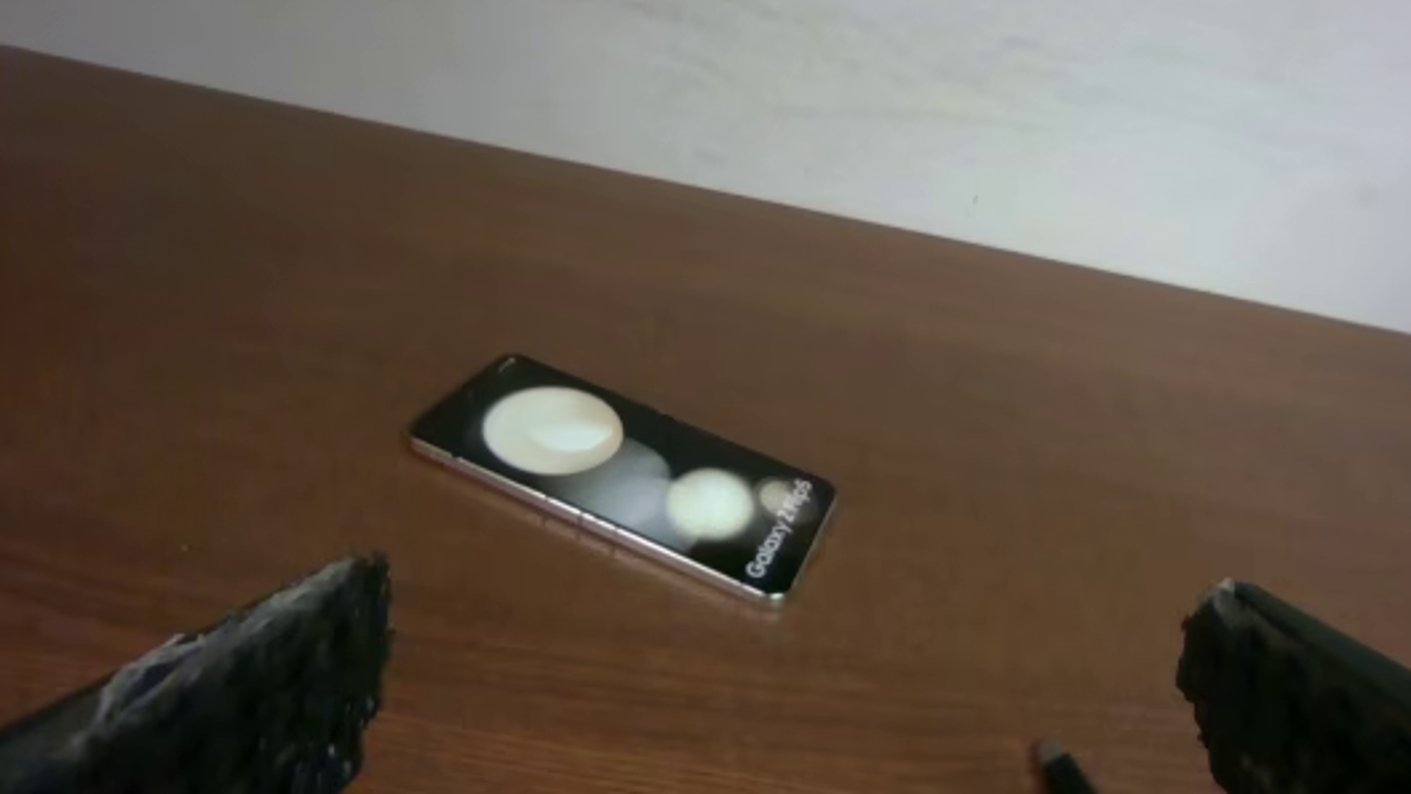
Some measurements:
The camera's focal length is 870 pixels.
**Depth estimate for the phone seen at 618,469, please.
[A] 19.2 centimetres
[B] 5.7 centimetres
[C] 35.0 centimetres
[D] 10.5 centimetres**
[C]

**longest dimension the phone seen at 618,469
[A] 49.9 centimetres
[B] 9.6 centimetres
[C] 16.6 centimetres
[D] 28.8 centimetres**
[C]

